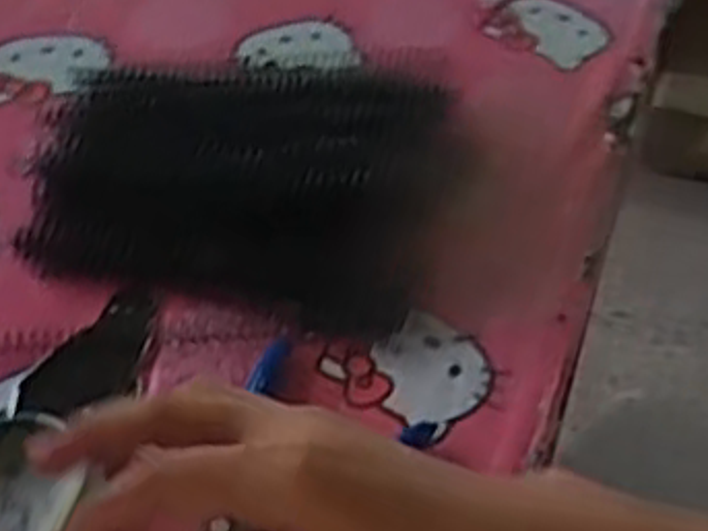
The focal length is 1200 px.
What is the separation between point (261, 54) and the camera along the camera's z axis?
0.760m

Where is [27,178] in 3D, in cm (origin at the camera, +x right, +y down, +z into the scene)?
(-17.6, -4.7, 63.6)

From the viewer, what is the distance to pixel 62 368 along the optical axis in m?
0.568

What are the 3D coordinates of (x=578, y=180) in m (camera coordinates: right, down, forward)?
(0.128, -0.048, 0.694)

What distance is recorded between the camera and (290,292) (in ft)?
2.014

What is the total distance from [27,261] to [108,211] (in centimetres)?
4.9

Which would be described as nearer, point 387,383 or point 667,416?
point 387,383

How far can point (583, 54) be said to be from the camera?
0.794m

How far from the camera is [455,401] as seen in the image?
22.65 inches

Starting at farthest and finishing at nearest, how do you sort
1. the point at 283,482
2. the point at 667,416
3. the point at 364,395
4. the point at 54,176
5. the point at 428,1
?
the point at 667,416 > the point at 428,1 > the point at 54,176 > the point at 364,395 > the point at 283,482

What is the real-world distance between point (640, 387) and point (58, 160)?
3.877 ft

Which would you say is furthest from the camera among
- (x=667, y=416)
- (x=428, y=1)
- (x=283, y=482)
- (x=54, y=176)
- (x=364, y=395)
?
(x=667, y=416)

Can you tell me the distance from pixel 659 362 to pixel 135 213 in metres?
1.332

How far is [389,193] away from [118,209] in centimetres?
14.1

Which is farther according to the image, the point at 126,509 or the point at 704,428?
the point at 704,428

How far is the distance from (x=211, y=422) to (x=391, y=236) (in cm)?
28.9

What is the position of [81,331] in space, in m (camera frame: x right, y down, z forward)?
(-0.134, 0.032, 0.581)

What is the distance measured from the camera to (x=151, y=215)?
613 millimetres

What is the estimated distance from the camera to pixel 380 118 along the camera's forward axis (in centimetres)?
66.0

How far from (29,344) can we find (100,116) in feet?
0.461

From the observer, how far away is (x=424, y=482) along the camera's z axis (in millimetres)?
343

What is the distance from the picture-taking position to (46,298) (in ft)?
1.941

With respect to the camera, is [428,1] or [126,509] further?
[428,1]
